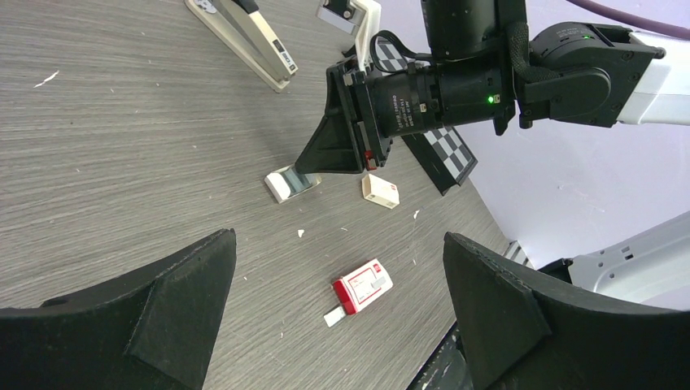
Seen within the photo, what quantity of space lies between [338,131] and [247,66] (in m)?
0.179

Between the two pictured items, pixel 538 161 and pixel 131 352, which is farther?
pixel 538 161

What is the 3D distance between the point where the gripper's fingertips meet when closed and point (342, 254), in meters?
0.243

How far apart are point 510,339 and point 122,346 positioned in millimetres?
91

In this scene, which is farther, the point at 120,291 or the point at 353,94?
the point at 353,94

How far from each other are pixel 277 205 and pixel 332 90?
0.127 metres

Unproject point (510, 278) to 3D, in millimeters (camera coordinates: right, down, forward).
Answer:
(44, 21, 92)

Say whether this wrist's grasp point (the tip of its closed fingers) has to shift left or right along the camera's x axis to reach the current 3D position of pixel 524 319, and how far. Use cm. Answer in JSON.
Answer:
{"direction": "right", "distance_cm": 4.5}

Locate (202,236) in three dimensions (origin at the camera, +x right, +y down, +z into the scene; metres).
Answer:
(-0.117, 0.032, 0.288)

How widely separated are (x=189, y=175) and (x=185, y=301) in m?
0.230

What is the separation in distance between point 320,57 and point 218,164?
315mm

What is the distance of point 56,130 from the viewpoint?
0.251m

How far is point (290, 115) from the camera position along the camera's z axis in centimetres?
44.3

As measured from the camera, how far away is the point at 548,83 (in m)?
0.254

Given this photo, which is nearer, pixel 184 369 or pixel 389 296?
pixel 184 369

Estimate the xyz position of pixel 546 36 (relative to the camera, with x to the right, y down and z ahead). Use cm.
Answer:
(16.0, -12.8, 27.7)

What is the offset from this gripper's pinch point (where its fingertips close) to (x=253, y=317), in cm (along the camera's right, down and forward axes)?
(-7.2, 8.0, 13.6)

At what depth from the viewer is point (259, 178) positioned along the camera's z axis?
36.0 cm

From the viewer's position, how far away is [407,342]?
39.1cm

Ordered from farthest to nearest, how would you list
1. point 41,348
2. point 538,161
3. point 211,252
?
point 538,161, point 211,252, point 41,348

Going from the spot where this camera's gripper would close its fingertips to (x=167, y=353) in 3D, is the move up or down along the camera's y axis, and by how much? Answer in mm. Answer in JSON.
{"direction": "down", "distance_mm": 23}

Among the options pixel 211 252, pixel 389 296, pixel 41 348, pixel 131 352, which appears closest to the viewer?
pixel 41 348

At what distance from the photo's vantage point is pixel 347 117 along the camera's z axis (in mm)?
312

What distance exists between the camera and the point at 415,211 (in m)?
0.538

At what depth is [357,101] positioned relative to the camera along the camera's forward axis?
30.7 centimetres

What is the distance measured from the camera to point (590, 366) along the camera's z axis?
0.061 m

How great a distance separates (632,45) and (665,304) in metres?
0.627
